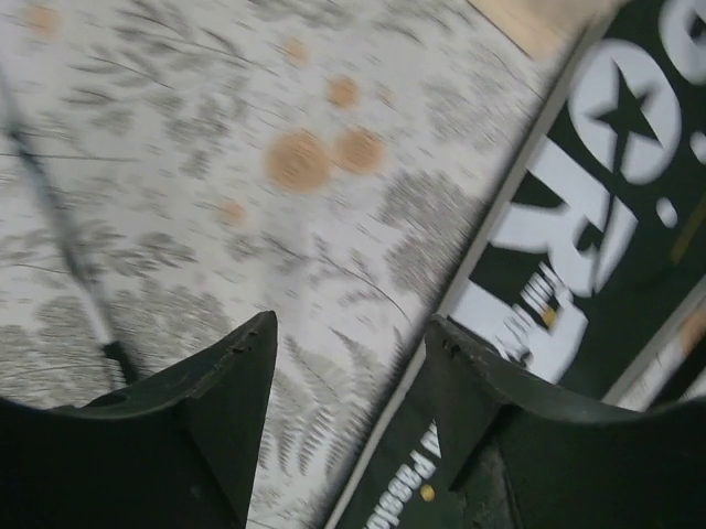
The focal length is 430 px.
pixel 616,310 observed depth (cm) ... 32
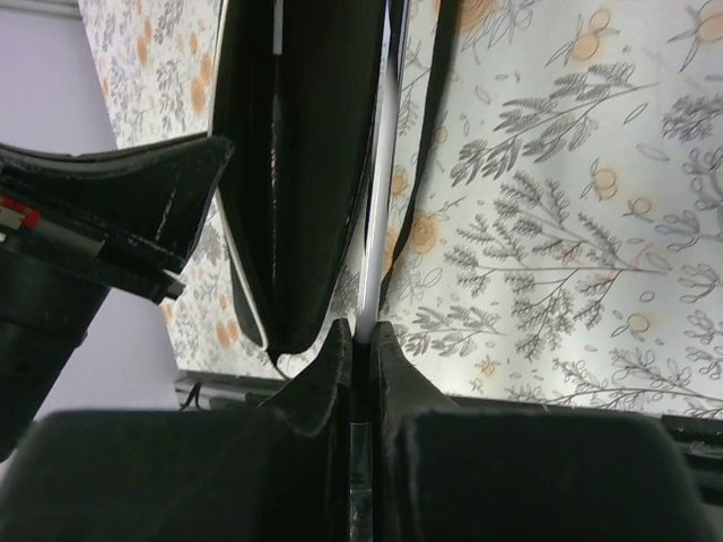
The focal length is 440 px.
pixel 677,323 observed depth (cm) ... 19
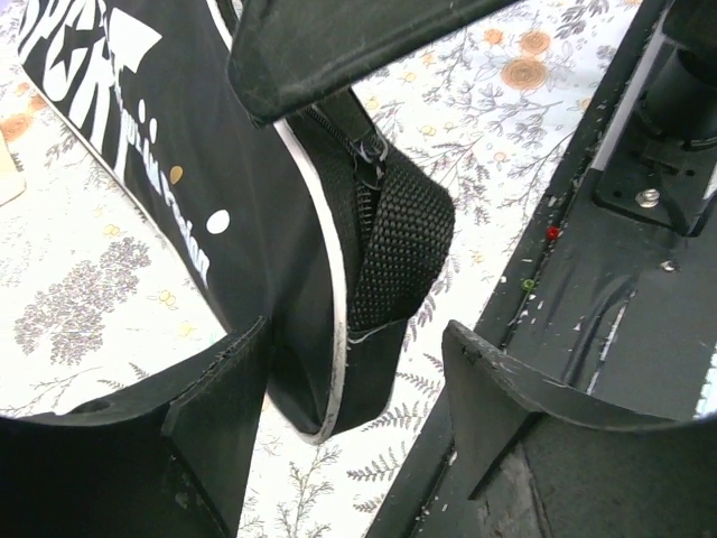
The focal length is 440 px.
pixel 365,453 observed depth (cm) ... 29
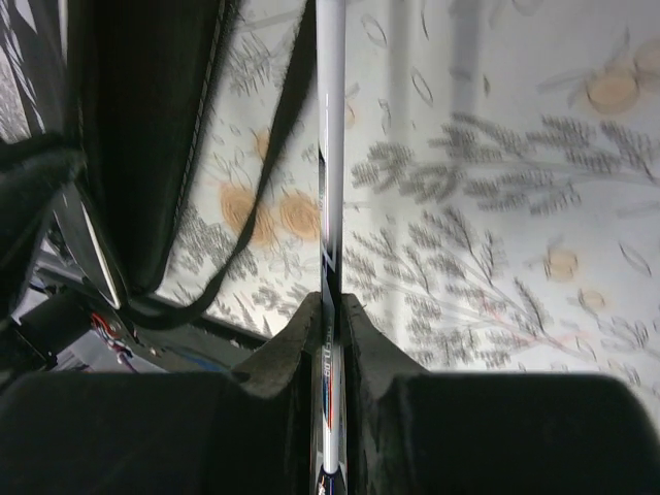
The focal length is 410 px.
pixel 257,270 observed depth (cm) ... 26
